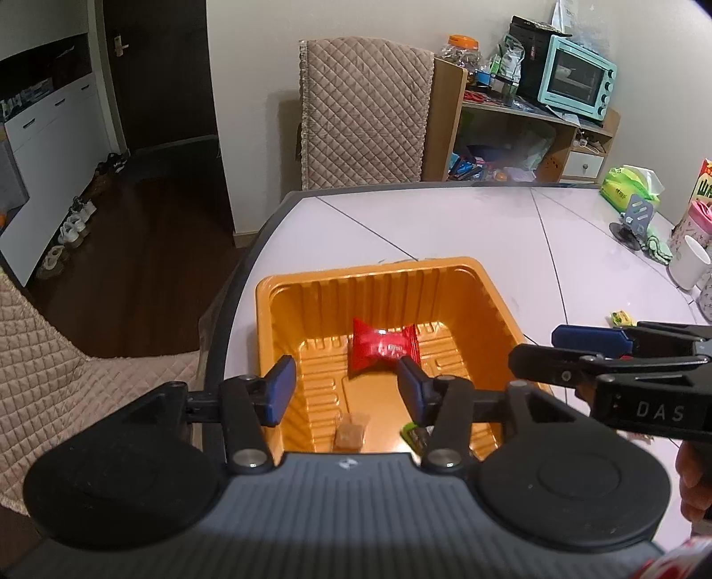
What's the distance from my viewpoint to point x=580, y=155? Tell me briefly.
I'd say 3.5 ft.

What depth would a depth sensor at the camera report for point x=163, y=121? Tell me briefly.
Close to 7.4 ft.

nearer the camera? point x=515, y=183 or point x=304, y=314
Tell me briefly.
That would be point x=304, y=314.

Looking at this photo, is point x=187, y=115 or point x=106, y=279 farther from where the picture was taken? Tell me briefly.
My answer is point x=187, y=115.

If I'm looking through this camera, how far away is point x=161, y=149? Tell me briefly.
Somewhere near 7.8 ft.

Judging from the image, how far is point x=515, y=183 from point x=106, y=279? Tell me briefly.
About 5.7 ft apart.

